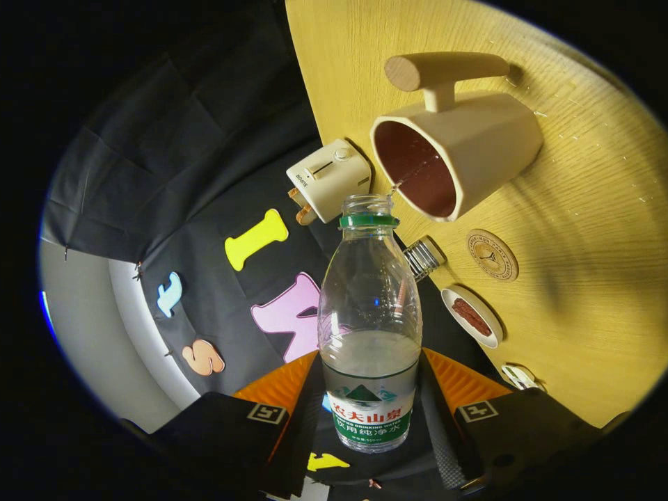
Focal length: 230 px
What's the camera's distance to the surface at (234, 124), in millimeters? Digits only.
723
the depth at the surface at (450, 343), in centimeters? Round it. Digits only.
59
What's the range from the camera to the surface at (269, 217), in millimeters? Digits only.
870
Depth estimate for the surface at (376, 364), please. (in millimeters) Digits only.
99
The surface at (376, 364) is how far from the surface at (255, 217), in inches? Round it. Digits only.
35
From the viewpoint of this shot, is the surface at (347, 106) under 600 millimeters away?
yes
